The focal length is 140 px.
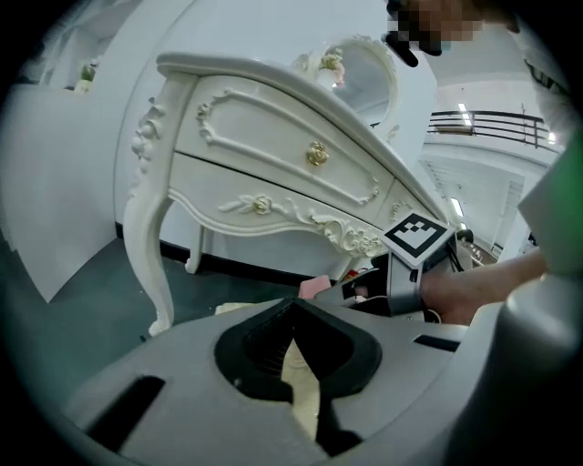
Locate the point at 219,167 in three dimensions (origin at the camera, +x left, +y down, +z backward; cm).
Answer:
(9.4, -8.4, -16.1)

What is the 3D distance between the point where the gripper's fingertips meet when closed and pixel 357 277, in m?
0.073

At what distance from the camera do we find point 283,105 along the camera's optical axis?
5.51 inches

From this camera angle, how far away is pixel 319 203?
0.232 m

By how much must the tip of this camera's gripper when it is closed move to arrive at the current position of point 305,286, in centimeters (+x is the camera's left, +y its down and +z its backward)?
(-1.6, 3.8, -10.5)

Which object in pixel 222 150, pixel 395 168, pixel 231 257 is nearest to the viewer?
pixel 222 150

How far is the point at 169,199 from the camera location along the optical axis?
0.196 m

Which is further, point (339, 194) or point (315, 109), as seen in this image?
point (339, 194)

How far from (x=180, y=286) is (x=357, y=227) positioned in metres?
0.785

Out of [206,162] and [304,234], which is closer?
[206,162]

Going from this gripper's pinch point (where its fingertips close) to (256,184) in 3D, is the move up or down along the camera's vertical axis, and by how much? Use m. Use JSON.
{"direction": "up", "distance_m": 0.118}

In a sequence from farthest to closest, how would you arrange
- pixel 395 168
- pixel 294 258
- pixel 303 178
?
pixel 294 258
pixel 395 168
pixel 303 178

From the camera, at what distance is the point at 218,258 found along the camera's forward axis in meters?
0.702

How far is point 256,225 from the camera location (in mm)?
212

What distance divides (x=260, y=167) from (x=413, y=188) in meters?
0.347

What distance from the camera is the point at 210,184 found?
16.8 centimetres

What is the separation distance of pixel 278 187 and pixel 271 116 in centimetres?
9.8

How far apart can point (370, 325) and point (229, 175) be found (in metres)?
0.210

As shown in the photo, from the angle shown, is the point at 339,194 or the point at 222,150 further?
the point at 339,194

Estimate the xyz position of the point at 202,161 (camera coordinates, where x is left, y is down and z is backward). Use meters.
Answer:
(0.119, -0.093, -0.155)

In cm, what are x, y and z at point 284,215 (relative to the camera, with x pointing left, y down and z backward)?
(1.0, -2.4, -21.7)

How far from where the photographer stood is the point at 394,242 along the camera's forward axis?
127 mm

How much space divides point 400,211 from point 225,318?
39.4 centimetres

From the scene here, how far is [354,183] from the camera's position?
0.760 ft

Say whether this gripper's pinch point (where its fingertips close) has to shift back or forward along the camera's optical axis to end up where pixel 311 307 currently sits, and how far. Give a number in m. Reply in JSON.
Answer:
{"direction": "back", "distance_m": 0.020}

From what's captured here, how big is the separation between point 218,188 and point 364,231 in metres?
0.297

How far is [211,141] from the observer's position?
0.140 meters
